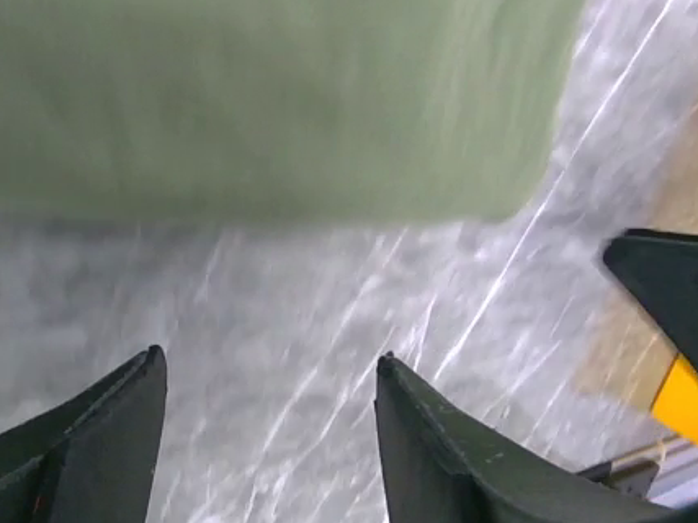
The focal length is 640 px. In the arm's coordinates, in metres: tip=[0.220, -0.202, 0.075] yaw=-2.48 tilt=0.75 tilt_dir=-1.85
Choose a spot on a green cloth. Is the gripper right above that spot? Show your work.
Green cloth: pixel (139, 58)
Going straight down, the gripper lands at: (147, 269)
Offset right in the picture: about -0.004 m
Offset up in the picture: about 0.064 m
Picture right, in the arm's axes = (cos(yaw), sin(yaw)) = (cos(-2.48), sin(-2.48)) = (-0.789, -0.614)
Picture up, in the arm's axes = (-sin(yaw), cos(yaw)) = (0.614, -0.789)
Move = offset right * picture right + offset up * picture up = -0.004 * (-0.789, -0.614) + 0.064 * (0.614, -0.789) = (0.042, -0.048) m
New position = tip + move = (0.220, -0.202) + (0.042, -0.048) = (0.262, -0.250) m
Distance to move = sqrt(0.042^2 + (-0.048)^2) = 0.064 m
Lined up (within 0.02 m)? 0.064 >= 0.02, so no
